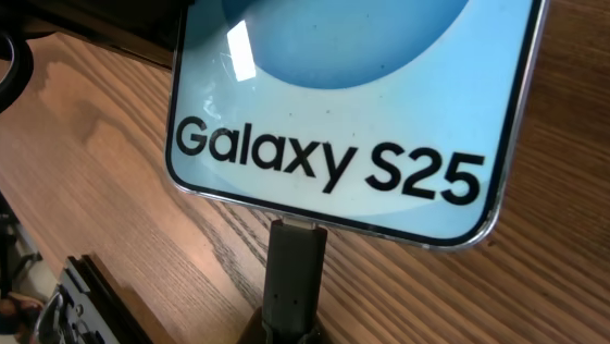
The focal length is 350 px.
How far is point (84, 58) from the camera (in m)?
0.359
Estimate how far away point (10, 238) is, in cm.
183.0
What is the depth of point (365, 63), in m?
0.065
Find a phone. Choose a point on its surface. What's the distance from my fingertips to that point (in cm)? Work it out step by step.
Where the fingertips would meet: pixel (286, 324), depth ≈ 9.5 cm
Phone: pixel (347, 103), depth ≈ 6.7 cm
Ahead = object depth − fingertip depth = 6.7 − 9.5 = -2.8 cm
Right of the fingertips ≈ 1.2 cm
Down from the fingertips ≈ -5.2 cm
Distance = √(ahead² + right² + down²) = √((-2.8)² + 1.2² + (-5.2)²) = 6.0 cm
